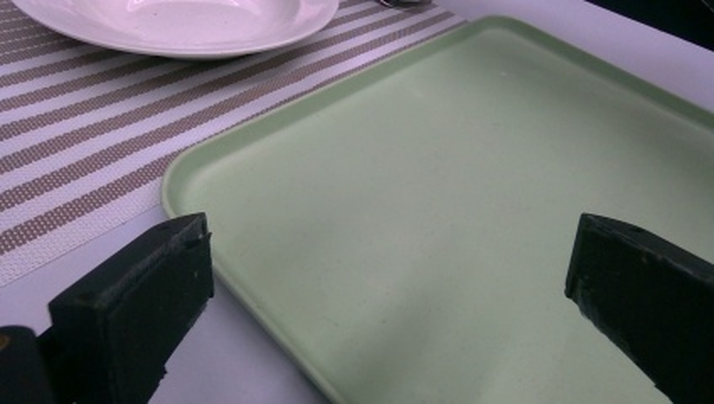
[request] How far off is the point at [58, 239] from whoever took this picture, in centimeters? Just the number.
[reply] 16
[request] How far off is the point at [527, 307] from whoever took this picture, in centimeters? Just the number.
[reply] 17
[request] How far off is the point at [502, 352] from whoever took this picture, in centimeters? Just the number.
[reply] 16
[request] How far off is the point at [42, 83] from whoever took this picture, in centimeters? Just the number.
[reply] 22
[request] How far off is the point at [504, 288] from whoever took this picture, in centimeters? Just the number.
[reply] 18
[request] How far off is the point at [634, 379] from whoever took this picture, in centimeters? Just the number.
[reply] 16
